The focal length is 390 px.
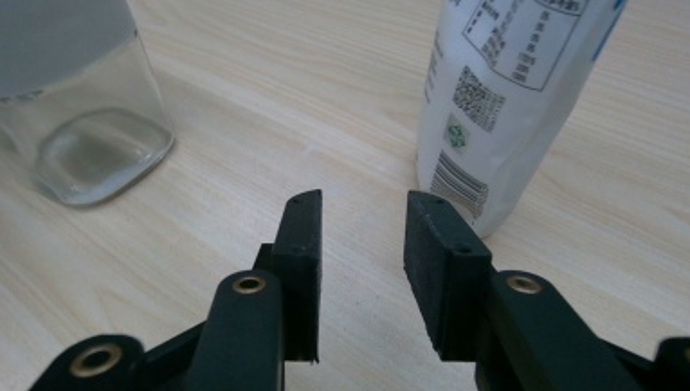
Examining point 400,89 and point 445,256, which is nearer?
point 445,256

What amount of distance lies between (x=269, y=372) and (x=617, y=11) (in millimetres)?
118

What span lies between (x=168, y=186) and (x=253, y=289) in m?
0.152

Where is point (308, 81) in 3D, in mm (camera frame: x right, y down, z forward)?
(-25, -77, 265)

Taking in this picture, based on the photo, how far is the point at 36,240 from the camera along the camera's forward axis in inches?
6.90

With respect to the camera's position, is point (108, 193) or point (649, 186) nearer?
point (108, 193)

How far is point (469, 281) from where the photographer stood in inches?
2.96

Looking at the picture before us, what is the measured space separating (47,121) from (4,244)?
0.210 ft

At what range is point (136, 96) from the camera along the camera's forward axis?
0.191 m

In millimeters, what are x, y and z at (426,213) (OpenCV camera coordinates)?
(19, 4, 92)

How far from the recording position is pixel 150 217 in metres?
0.187

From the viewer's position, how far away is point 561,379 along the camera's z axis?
5.0 cm

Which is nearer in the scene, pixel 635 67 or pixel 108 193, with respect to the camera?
pixel 108 193

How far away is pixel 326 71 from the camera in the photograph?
274 mm

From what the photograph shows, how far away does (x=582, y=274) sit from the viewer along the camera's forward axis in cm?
17.9

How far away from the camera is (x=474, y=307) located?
0.250 ft

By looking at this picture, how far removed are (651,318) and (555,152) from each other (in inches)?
3.91

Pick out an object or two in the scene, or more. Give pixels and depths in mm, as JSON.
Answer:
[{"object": "pouch", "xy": [510, 90], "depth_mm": 121}]
